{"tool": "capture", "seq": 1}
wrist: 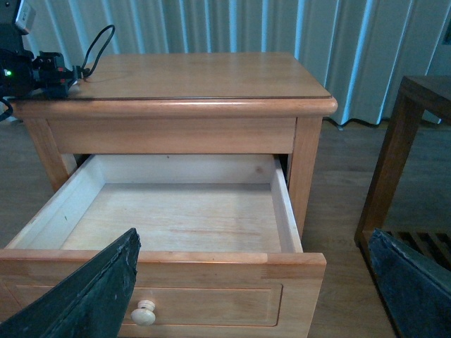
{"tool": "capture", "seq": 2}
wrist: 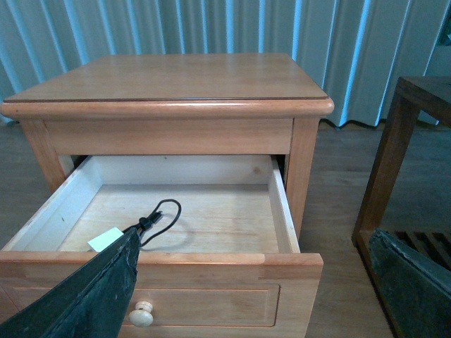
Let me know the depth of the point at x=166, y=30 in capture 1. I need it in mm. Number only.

1477

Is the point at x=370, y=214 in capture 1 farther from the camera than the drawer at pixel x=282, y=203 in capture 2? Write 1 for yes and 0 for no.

1

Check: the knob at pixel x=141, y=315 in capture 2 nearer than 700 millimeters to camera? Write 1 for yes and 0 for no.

1

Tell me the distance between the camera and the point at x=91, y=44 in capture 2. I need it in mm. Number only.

1495

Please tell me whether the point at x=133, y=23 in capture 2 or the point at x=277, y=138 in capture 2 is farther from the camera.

point at x=133, y=23 in capture 2

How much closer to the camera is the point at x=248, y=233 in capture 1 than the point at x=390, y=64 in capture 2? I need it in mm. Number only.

965

